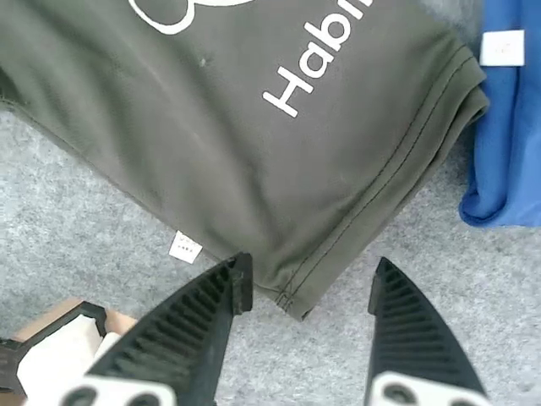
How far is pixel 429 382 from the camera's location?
0.248ft

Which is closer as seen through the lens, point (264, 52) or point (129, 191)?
point (264, 52)

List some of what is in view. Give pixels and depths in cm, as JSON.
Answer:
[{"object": "folded blue shirt", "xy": [507, 127], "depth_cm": 17.1}]

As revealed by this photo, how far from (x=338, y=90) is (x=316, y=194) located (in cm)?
5.7

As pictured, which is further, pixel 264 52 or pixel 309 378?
pixel 309 378

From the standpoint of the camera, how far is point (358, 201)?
0.214 meters

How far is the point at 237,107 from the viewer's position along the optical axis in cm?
19.2

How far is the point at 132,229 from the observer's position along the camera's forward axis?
0.218 m

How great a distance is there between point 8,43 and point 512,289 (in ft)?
1.013

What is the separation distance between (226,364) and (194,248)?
9.0 cm

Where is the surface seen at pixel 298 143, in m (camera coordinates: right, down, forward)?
(0.011, -0.032, 0.200)

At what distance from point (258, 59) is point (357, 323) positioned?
6.72 inches

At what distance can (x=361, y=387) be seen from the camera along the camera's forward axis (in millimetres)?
268

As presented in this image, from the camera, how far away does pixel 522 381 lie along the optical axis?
269 mm

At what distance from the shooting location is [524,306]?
0.801 ft

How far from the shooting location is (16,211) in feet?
0.699

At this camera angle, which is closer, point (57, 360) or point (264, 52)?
point (264, 52)

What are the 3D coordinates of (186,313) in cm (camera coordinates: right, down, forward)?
(-2.4, 2.9, 10.0)
